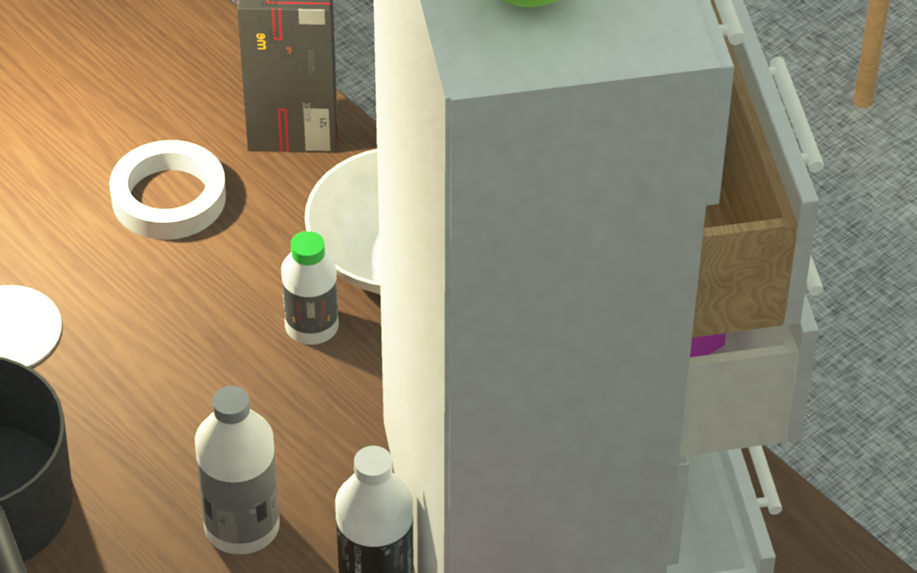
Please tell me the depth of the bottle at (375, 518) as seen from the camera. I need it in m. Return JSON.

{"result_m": 2.1}

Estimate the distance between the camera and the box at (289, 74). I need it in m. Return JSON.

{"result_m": 2.5}

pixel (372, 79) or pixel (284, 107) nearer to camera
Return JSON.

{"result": "pixel (284, 107)"}

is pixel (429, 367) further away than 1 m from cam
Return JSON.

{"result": true}

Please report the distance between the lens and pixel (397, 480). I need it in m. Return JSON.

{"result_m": 2.1}

